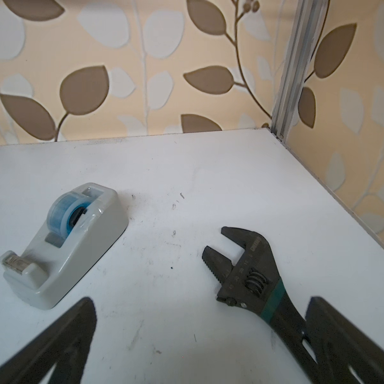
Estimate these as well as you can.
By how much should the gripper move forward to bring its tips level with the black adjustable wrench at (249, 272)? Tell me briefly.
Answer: 0.092 metres along the approach axis.
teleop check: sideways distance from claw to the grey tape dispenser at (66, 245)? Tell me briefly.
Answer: 0.127 metres to the left, roughly.
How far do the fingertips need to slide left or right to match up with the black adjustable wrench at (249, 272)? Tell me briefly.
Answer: Around 0.049 metres to the right.
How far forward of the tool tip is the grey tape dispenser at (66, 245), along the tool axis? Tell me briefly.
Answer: About 0.099 metres along the axis.
